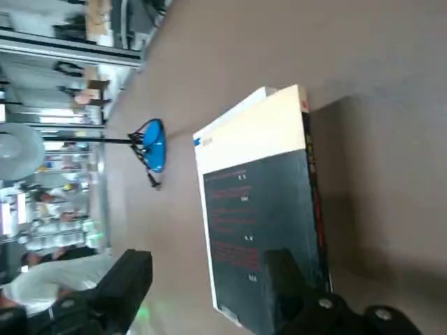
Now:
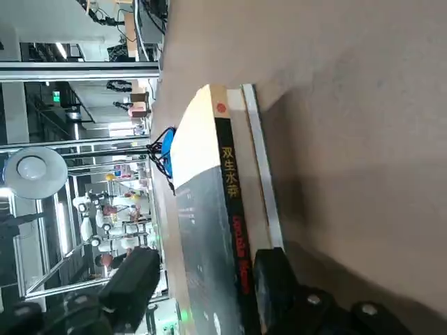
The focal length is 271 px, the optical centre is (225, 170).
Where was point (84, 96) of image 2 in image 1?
[15, 74]
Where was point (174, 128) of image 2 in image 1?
[160, 120]
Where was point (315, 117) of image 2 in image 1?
[372, 120]
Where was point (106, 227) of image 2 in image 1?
[36, 223]
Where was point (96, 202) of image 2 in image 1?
[27, 194]
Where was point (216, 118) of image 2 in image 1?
[302, 112]
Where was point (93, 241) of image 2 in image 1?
[20, 238]
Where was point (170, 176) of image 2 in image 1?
[152, 167]
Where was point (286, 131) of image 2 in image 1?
[336, 129]
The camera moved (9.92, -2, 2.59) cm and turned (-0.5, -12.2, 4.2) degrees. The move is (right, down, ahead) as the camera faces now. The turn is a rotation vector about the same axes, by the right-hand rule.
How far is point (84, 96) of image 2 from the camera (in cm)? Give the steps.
In image 1: (15, 74)
Lens distortion: small
Corrected for the turn = (15, 74) rotated by (0.5, 12.2, -4.2) degrees = (89, 95)
Parallax in x = 89 − 84 = 5 px, too small to triangulate
Estimated depth ≈ 524.2 cm
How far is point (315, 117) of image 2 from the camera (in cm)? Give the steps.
In image 1: (372, 120)
Lens distortion: small
Corrected for the turn = (372, 120) rotated by (0.5, 12.2, -4.2) degrees = (453, 95)
Parallax in x = 453 − 315 = 138 px
Pixels from centre = 453 − 225 = 228 px
Depth = (focal length × move right − pixels from centre × move ahead) ÷ parallax = (271 × 9.92 − 228 × 2.59) ÷ 138 = (2688.32 − 590.52) ÷ 138 = 2097.8 ÷ 138 = 15.2 cm
